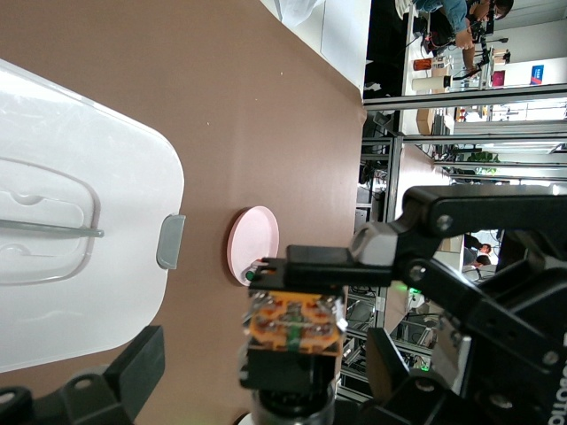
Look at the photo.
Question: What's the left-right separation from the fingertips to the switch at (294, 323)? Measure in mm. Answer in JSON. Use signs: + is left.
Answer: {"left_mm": -14}

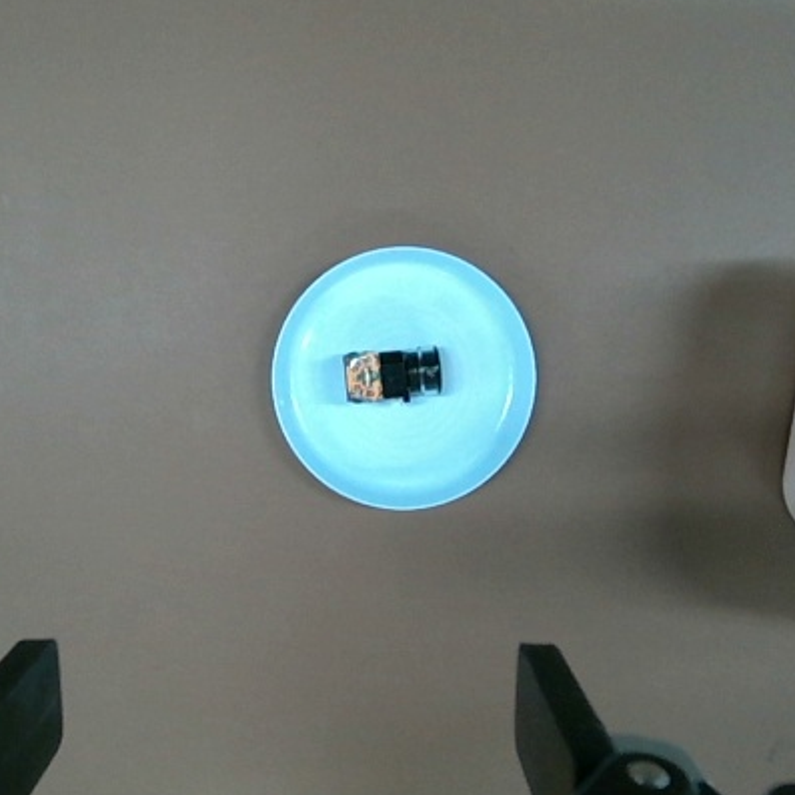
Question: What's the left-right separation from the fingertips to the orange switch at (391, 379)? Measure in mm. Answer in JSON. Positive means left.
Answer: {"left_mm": -47}

